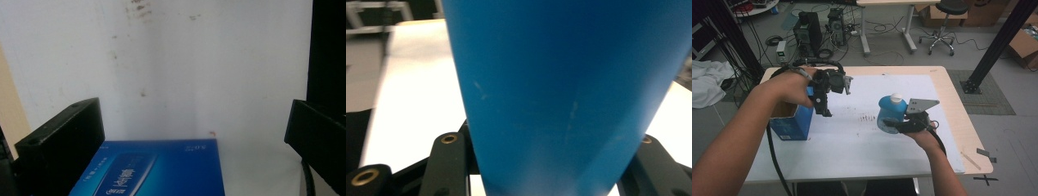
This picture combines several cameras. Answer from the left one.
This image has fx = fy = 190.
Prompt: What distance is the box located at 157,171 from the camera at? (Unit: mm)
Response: It's 246 millimetres away.

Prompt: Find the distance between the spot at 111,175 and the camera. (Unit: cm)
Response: 24.7 centimetres or so.

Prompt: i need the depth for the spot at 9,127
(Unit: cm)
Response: 39.6 centimetres, roughly.

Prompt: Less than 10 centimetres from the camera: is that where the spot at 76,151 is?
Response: yes

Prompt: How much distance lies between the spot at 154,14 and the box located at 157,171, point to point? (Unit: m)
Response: Best guess: 0.225 metres.

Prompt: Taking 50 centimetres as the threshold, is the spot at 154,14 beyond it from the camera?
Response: no

